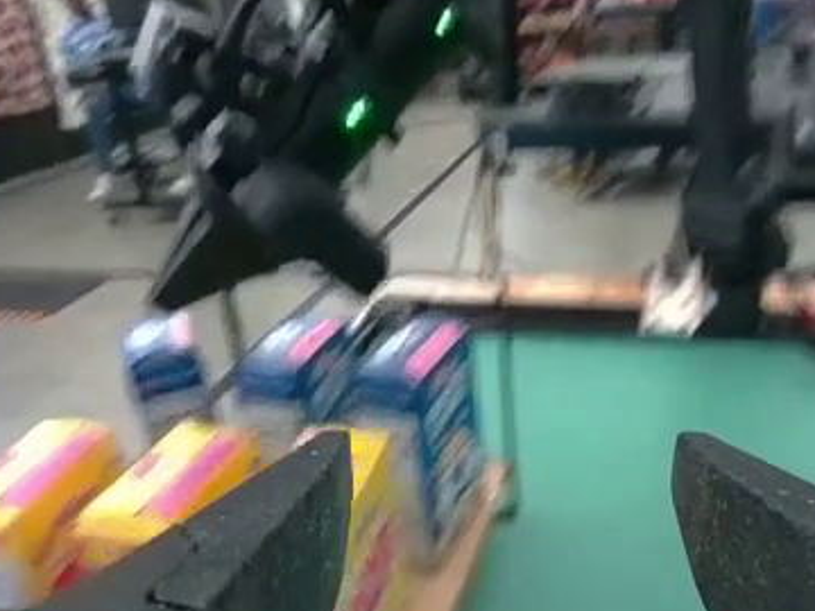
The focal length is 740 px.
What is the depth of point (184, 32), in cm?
28.8
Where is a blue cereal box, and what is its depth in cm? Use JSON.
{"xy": [413, 374], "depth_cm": 36.6}
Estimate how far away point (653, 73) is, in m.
1.271
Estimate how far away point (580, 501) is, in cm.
51.9
